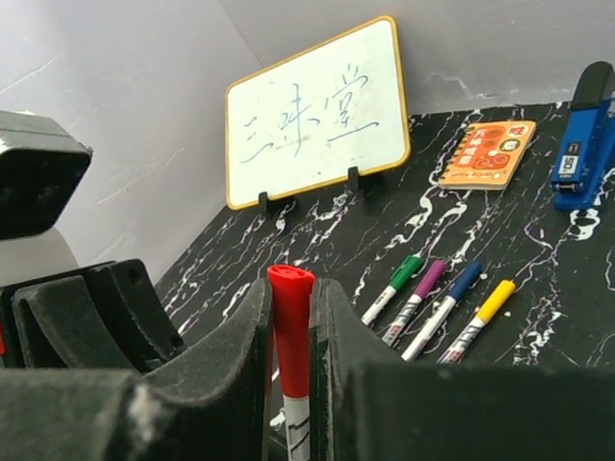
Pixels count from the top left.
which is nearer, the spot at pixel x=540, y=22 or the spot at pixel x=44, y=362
spot at pixel x=44, y=362

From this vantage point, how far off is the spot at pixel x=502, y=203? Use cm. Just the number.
47.6

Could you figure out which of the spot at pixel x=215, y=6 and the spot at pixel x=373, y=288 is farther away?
spot at pixel x=215, y=6

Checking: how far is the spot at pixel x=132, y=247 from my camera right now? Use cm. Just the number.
76.1

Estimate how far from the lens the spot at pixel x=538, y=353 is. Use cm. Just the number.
34.8

